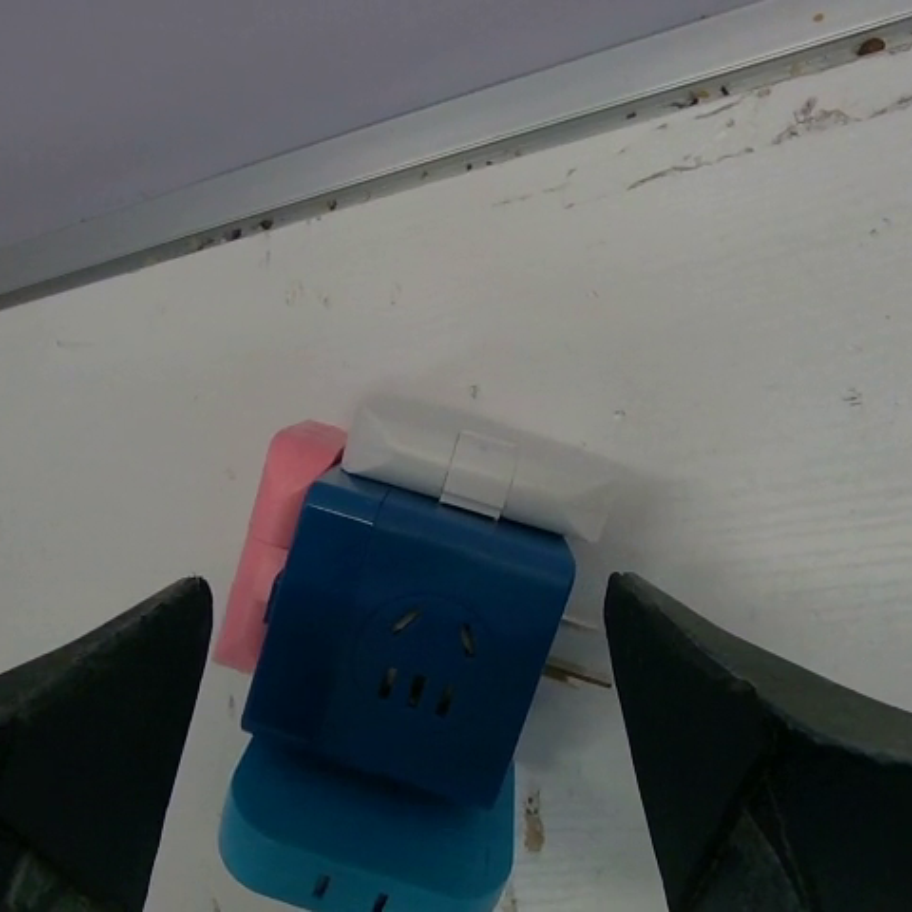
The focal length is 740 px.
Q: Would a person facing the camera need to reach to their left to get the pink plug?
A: No
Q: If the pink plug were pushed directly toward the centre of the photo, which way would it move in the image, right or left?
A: Right
